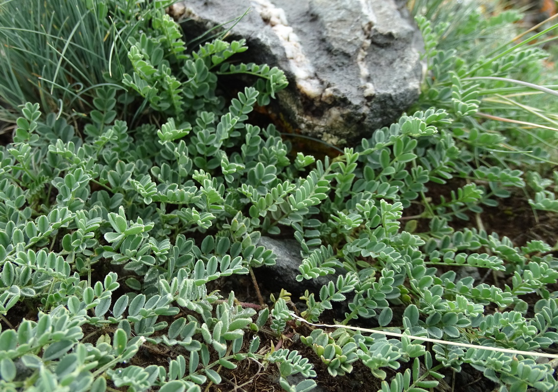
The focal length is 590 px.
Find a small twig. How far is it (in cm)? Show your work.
Position in the image: (256, 287)
Edge pixels: (249, 266), (263, 307)
Span in the image = √((263 - 249)² + (307 - 266)²) = 43 px
Actual span ≈ 2.2 cm
Distance = focal length · actual span / span in the image = 590 · 2.2 / 43 = 30.2 cm
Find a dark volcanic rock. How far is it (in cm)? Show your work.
Position in the image: (287, 269)
Edge pixels: (257, 244), (317, 292)
Span in the image = √((317 - 257)² + (292 - 244)²) = 77 px
Actual span ≈ 4.0 cm
Distance = focal length · actual span / span in the image = 590 · 4.0 / 77 = 30.6 cm
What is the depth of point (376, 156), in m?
0.335
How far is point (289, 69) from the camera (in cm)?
33.9
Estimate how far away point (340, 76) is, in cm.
34.0
